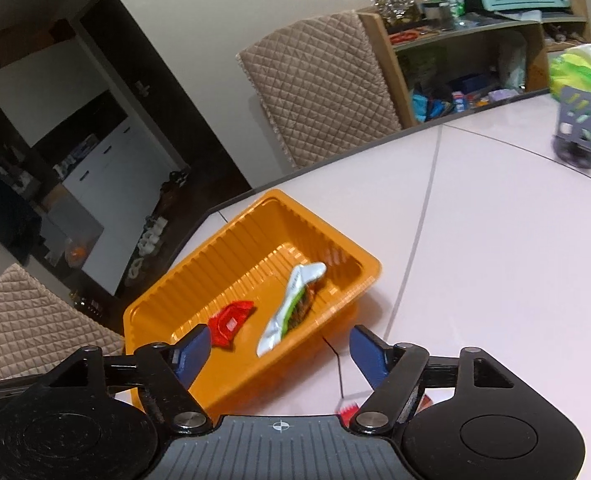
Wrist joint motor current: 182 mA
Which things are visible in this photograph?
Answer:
An orange plastic tray holding a red packet and a silver-and-green packet, a table, quilted chair covers, a shelf with assorted items, and a black gripper are visible.
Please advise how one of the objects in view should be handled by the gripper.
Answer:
The silver-and-green packet should be grasped gently across its narrow side so that its contents are not crushed.
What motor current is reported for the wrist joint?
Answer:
182 mA
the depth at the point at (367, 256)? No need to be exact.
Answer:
Around 10in.
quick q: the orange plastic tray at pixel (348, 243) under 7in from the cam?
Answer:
No.
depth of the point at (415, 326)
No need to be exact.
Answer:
Around 11in.
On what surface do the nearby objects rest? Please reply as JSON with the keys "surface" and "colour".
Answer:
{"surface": "tabletop", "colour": "white"}
